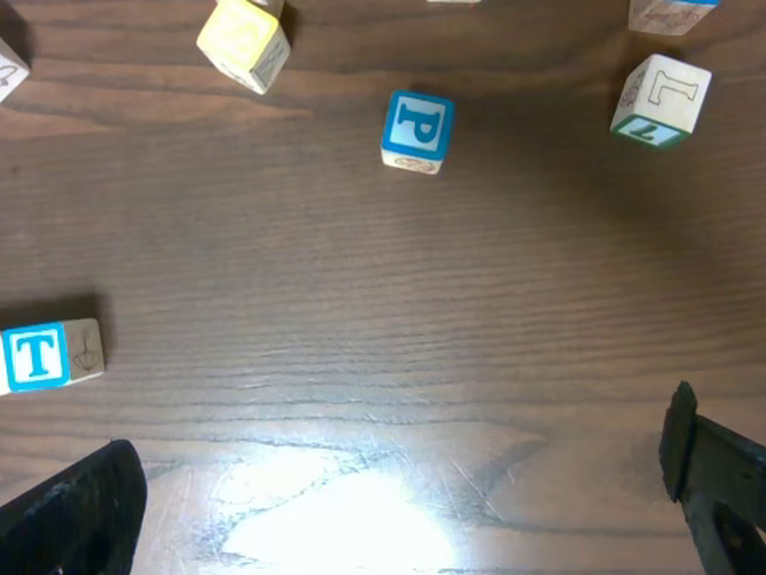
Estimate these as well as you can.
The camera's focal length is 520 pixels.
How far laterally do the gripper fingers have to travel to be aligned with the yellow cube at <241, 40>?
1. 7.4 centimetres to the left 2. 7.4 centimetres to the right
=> 1
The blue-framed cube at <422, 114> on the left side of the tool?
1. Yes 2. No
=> 2
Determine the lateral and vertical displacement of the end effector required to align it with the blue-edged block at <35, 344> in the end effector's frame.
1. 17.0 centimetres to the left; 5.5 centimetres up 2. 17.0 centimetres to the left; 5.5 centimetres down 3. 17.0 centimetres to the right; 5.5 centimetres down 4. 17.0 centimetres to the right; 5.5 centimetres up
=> 2
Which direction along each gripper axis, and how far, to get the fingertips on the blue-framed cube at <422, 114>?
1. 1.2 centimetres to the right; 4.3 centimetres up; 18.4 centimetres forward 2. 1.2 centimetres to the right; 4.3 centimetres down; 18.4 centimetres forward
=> 1
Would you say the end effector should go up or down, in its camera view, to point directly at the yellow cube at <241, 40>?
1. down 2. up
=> 2
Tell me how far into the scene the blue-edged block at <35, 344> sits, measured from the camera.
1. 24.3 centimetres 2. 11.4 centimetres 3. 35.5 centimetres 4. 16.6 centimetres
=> 1
